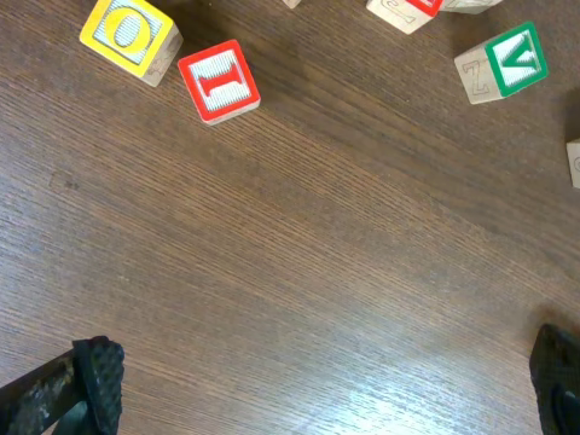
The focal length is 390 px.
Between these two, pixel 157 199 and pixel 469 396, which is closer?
pixel 157 199

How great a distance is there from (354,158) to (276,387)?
5.92 inches

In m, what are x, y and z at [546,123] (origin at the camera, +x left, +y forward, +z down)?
(-0.163, 0.237, -0.059)

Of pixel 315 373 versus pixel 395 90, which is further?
pixel 315 373

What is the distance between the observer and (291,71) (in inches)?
8.54

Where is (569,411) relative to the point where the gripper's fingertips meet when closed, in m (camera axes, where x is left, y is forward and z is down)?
(-0.052, -0.019, 0.006)

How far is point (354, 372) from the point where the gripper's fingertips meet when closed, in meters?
0.175

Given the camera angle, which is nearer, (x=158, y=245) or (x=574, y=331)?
(x=158, y=245)

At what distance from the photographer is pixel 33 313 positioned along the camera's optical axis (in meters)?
0.226

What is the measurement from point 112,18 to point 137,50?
16 mm

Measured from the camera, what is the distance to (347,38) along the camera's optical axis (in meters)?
0.217

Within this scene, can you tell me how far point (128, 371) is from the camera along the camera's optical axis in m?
0.237

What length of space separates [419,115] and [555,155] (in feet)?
0.317

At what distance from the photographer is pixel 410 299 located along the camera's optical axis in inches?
9.73

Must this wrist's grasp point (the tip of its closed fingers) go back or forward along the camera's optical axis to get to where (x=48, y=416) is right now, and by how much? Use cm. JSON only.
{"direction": "back", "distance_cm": 2.3}

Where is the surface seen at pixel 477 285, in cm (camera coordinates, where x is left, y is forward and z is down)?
(-12.4, 25.0, 4.5)

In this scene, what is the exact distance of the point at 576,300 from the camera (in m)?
0.260

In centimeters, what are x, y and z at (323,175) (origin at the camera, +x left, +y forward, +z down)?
(-2.0, 22.8, -2.4)

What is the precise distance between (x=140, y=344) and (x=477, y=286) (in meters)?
0.214

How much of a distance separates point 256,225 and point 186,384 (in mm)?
107

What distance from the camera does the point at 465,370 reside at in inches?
10.25

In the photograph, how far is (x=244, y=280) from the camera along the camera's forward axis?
234 mm

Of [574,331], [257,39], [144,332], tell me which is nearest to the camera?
[257,39]

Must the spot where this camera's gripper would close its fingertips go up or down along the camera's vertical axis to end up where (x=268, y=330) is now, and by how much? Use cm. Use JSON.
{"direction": "down", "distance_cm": 3.5}

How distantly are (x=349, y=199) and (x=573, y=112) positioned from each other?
15.6 centimetres

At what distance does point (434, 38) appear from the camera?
22.1 cm

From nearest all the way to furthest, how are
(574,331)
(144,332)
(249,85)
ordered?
(249,85) < (144,332) < (574,331)
